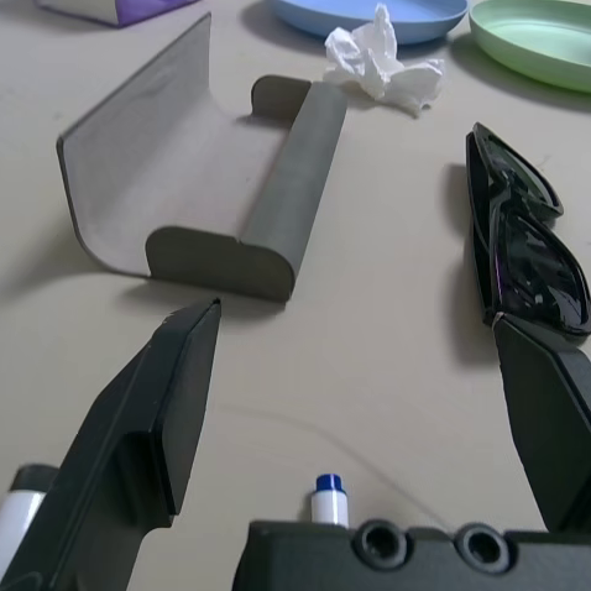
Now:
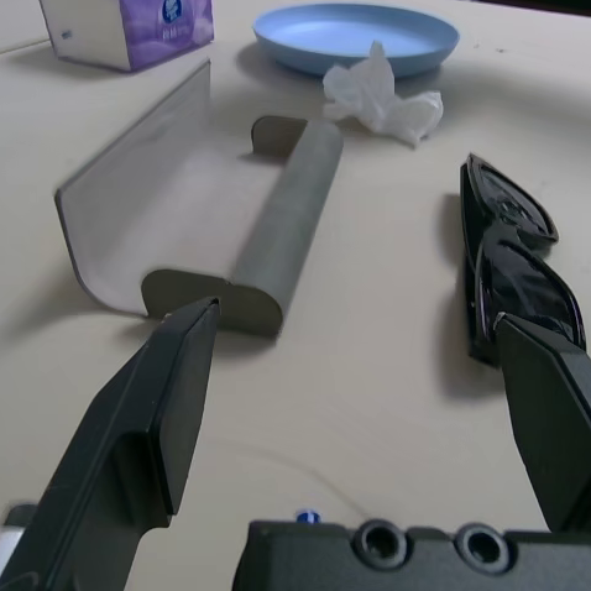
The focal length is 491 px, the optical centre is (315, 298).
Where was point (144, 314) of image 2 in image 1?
[147, 275]
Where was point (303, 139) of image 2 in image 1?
[308, 100]
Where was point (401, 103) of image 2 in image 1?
[404, 70]
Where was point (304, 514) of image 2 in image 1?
[325, 477]
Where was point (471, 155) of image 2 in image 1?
[478, 125]
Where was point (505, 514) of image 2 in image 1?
[518, 479]
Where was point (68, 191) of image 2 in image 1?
[70, 140]
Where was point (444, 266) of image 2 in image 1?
[451, 235]
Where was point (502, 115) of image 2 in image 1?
[504, 87]
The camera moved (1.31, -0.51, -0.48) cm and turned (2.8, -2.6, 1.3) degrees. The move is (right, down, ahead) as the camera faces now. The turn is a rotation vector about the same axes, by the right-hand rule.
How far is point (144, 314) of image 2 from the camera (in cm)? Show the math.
Same point in image 1: (147, 275)
Lens distortion: small
Without the rotation = (147, 275) rotated by (-2.8, 2.6, -1.3) degrees = (171, 303)
Parallax in x = 171 - 144 = 27 px
Pixels from centre = 171 - 315 = -144 px
Depth = (focal length * move right - pixels from centre * move ahead) / parallax = (491 * 1.31 - (-144) * (-0.48)) / 27 = (643.21 - 69.12) / 27 = 574.09 / 27 = 21.3 cm
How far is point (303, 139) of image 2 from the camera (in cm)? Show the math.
Same point in image 1: (308, 100)
Lens distortion: small
Without the rotation = (308, 100) rotated by (-2.8, 2.6, -1.3) degrees = (326, 127)
Parallax in x = 326 - 303 = 23 px
Pixels from centre = 326 - 315 = 11 px
Depth = (focal length * move right - pixels from centre * move ahead) / parallax = (491 * 1.31 - 11 * (-0.48)) / 23 = (643.21 - (-5.28)) / 23 = 648.49 / 23 = 28.2 cm
